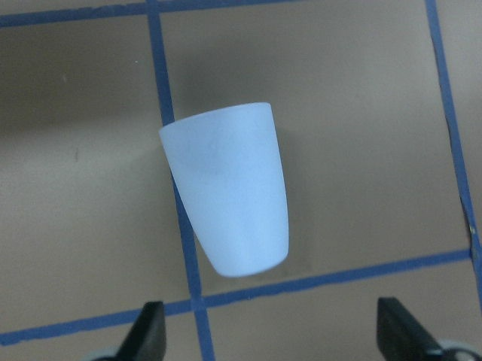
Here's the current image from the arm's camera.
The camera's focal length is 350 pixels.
how much further does the gripper need to advance to be level with the cup at (221, 150)
A rough figure will do.
6 centimeters

To grab the cup at (221, 150), do I steer left or right?
left

Up or down in the image to point at the cup at (221, 150)?
up

